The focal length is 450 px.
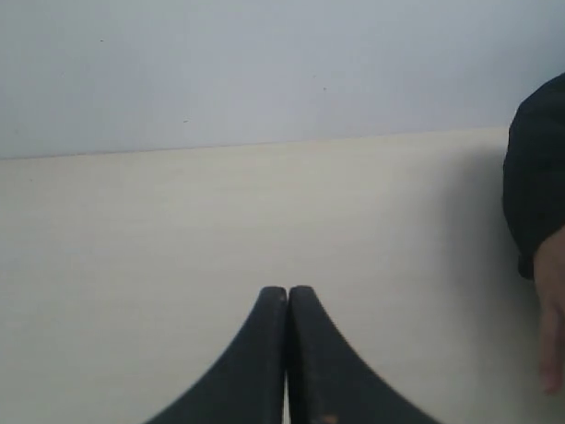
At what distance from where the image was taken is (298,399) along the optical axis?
88 millimetres

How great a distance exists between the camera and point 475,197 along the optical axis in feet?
1.730

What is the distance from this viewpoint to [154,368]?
0.350 m

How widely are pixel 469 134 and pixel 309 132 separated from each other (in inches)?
9.44

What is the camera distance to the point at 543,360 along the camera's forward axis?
12.07 inches

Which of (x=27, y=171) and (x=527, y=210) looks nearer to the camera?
(x=527, y=210)

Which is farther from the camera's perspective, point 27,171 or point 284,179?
point 27,171

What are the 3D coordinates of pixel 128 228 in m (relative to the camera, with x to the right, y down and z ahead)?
(-0.173, 0.018, 0.514)

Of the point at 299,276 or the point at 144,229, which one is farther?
the point at 144,229

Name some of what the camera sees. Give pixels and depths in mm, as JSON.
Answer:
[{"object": "black sleeve", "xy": [544, 174], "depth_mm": 372}]

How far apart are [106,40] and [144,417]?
0.484 m

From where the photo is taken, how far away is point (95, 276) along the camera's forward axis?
17.49 inches

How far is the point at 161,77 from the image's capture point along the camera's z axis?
0.632 meters

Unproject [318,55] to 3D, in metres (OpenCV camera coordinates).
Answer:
(0.050, -0.216, 0.621)

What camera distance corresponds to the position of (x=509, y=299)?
391 millimetres

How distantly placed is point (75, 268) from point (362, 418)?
1.467 ft

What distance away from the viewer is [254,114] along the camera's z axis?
2.197 ft

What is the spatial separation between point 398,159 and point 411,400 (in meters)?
0.370
